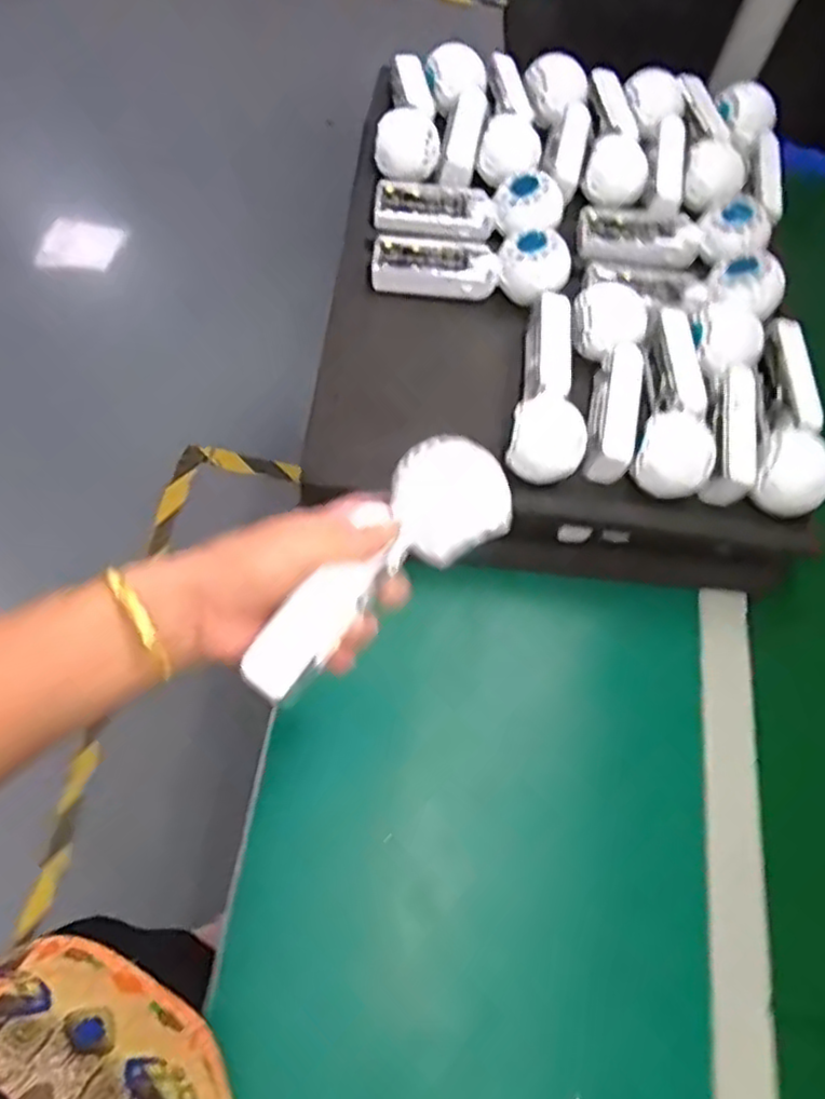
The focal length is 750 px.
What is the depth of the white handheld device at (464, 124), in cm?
74.8
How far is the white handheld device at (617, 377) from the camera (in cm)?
62.9
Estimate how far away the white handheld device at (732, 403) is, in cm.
62.8
